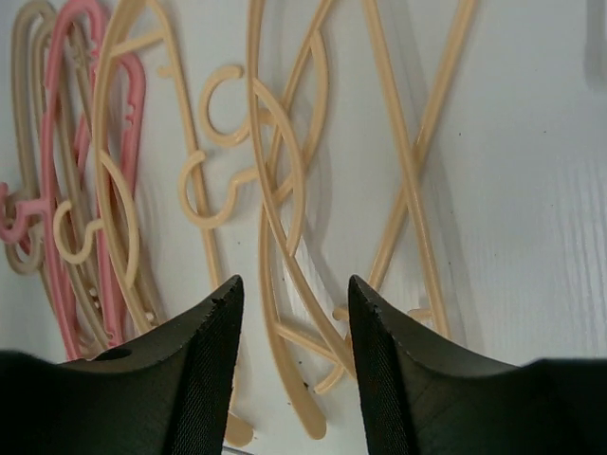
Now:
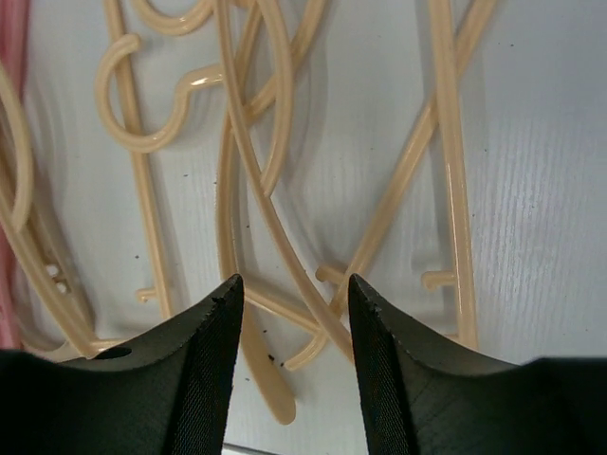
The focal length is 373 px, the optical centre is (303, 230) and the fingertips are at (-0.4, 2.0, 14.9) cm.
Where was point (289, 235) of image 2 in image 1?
[311, 283]
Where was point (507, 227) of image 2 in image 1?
[473, 271]
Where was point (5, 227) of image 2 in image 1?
[120, 285]
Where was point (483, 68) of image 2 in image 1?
[440, 154]
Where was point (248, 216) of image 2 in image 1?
[283, 271]
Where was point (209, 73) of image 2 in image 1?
[250, 171]
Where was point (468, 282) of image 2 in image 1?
[441, 316]
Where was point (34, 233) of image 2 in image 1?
[139, 290]
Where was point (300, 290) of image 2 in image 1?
[317, 324]
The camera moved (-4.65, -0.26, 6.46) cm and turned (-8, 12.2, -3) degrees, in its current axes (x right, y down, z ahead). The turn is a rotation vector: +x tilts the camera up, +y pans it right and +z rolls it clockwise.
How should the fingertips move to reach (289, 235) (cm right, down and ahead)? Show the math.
Match in image 1: (311, 283)
Lens distortion: small
Without the rotation = (311, 283) rotated by (8, -12.2, 3) degrees = (229, 229)
Parallax in x = 229 - 289 = -60 px
Pixels from centre = 229 - 303 = -74 px
Depth = (focal length * move right - pixels from centre * move ahead) / parallax = (373 * (-4.65) - (-74) * 6.46) / (-60) = (-1734.45 - (-478.04)) / (-60) = -1256.41 / (-60) = 20.9 cm
Right of the camera = (x - centre x) * depth / focal length = (289 - 303) * 20.9 / 373 = -0.8 cm
Down from the camera = (y - centre y) * depth / focal length = (235 - 230) * 20.9 / 373 = 0.3 cm
Offset = (right, down, depth) - fingertips = (-0.8, 0.3, 20.9) - (-0.4, 2.0, 14.9) = (-0.4, -1.7, 6.0) cm
Between the fingers? no
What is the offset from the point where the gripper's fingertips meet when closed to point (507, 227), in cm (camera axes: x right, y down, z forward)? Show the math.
Match in image 1: (473, 271)
Lens distortion: small
Without the rotation = (473, 271) rotated by (8, -12.2, 3) degrees = (383, 224)
Parallax in x = 383 - 507 = -124 px
Pixels from centre = 383 - 303 = 80 px
Depth = (focal length * move right - pixels from centre * move ahead) / parallax = (373 * (-4.65) - 80 * 6.46) / (-124) = (-1734.45 - 516.8) / (-124) = -2251.25 / (-124) = 18.2 cm
Right of the camera = (x - centre x) * depth / focal length = (507 - 303) * 18.2 / 373 = 10.0 cm
Down from the camera = (y - centre y) * depth / focal length = (227 - 230) * 18.2 / 373 = -0.1 cm
Offset = (right, down, depth) - fingertips = (10.0, -0.1, 18.2) - (-0.4, 2.0, 14.9) = (10.4, -2.1, 3.3) cm
Between the fingers? no
